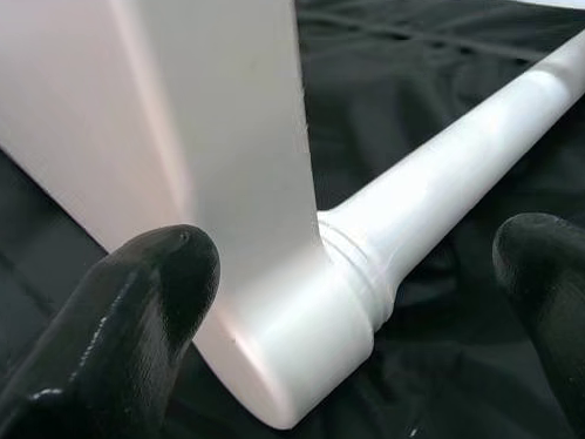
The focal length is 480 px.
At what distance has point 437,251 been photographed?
7.24 inches

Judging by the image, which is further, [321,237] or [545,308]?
[321,237]

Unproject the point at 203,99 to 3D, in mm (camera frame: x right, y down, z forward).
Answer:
(-16, -22, 89)

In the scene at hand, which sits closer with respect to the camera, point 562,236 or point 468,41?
point 562,236

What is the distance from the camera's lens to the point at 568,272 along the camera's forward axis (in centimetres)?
7.4

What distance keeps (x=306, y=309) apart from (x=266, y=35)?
7.0 centimetres

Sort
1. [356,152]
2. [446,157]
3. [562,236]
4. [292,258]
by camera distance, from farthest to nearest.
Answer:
1. [356,152]
2. [446,157]
3. [292,258]
4. [562,236]

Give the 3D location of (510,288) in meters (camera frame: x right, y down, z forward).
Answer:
(0.044, 0.014, 0.095)

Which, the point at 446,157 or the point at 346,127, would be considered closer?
the point at 446,157

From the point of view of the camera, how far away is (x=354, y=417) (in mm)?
139

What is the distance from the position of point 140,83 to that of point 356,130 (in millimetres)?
191

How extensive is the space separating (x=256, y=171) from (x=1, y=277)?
160 mm

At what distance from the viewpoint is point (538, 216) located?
0.295 ft

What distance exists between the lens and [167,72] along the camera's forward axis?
8.2cm

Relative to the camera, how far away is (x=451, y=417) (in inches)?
5.24

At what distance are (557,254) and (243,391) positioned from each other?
3.80 inches

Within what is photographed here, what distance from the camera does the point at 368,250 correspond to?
148 millimetres

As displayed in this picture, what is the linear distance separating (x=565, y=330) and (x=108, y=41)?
0.092 metres

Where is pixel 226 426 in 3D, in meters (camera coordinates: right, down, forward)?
(-0.019, 0.062, 0.145)

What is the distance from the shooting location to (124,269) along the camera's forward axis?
0.073 meters

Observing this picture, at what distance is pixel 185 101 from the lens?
0.087 metres

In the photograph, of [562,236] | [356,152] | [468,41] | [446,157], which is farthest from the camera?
[468,41]

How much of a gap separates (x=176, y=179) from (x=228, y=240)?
21 mm
